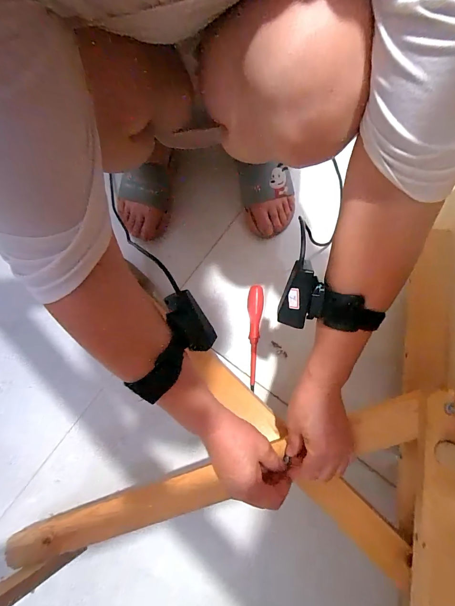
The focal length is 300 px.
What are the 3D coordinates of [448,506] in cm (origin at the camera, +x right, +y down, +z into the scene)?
(22.1, 20.4, 30.2)

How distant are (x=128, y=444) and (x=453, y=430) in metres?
0.463

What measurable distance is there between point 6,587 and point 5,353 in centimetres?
32.9

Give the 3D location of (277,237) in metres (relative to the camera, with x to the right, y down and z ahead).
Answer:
(0.098, -0.127, 0.586)

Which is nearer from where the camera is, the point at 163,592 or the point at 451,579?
the point at 451,579

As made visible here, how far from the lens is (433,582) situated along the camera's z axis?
292 mm

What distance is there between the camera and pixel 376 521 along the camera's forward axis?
13.87 inches

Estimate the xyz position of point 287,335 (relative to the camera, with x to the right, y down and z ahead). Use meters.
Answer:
(0.108, 0.059, 0.541)

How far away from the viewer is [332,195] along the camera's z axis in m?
0.598

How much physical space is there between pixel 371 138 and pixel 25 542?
24.78 inches

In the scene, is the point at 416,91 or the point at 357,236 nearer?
the point at 416,91

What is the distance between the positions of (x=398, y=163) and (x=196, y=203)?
0.392m

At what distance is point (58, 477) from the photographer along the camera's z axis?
19.38 inches

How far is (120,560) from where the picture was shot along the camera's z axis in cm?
46.2

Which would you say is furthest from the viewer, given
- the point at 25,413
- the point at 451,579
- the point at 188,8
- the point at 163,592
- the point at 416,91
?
the point at 25,413

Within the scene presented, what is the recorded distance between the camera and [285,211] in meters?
0.561

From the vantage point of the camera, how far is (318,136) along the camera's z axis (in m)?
0.237

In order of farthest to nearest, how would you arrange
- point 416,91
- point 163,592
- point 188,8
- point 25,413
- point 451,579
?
point 25,413
point 163,592
point 451,579
point 188,8
point 416,91

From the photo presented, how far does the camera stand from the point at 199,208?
1.843ft

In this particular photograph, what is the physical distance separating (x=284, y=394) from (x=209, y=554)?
27.0 centimetres

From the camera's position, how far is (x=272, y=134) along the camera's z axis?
0.802 ft

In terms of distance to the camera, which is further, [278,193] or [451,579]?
[278,193]

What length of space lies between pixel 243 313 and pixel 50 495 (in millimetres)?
439
